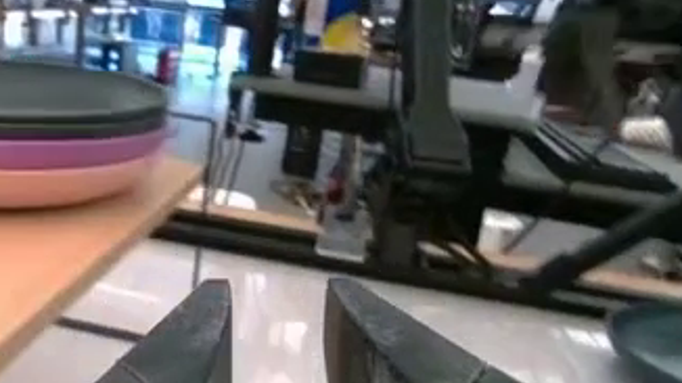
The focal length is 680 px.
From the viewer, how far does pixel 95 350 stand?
1.578 feet

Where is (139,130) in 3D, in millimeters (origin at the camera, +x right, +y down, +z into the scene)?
(-104, -31, 336)

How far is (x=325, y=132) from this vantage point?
1081 mm

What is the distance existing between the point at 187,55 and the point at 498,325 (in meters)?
3.992

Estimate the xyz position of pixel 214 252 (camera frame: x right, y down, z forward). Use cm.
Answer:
(-13.6, 6.4, 70.9)

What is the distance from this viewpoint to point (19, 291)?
24.0 cm

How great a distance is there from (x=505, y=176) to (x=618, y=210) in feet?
0.504

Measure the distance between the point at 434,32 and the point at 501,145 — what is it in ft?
1.209

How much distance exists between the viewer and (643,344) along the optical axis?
65.8 cm

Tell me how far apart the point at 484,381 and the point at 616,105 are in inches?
13.95

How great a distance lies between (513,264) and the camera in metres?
0.795

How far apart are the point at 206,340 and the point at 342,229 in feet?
2.359

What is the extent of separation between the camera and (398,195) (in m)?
0.729

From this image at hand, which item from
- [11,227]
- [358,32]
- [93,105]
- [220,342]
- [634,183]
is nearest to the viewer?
[220,342]

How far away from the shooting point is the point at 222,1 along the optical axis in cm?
433.4

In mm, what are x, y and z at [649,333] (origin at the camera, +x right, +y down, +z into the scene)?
(277, 131, 676)

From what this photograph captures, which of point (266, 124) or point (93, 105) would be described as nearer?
point (93, 105)

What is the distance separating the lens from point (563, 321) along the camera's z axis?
696mm

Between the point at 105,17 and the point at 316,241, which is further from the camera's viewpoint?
the point at 105,17

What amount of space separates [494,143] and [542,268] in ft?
1.144

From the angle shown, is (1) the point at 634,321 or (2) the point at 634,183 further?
(2) the point at 634,183

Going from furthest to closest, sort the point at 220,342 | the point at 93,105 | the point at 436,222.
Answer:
the point at 436,222 → the point at 93,105 → the point at 220,342

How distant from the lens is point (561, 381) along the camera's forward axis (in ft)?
1.872
